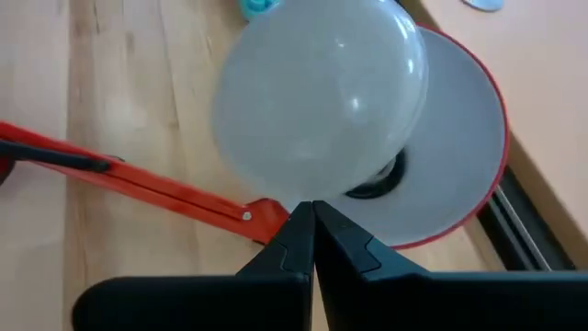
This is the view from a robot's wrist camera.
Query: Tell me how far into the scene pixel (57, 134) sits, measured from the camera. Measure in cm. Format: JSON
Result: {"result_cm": 25.4}
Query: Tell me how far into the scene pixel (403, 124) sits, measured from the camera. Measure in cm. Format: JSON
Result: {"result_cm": 10.8}
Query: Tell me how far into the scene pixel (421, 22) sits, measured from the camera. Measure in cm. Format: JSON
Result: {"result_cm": 40.0}
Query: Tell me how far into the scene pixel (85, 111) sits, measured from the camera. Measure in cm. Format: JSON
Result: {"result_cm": 26.8}
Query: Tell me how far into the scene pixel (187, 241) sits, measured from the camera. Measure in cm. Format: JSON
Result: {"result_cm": 22.8}
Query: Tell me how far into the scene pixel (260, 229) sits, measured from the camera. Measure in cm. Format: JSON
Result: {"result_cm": 21.5}
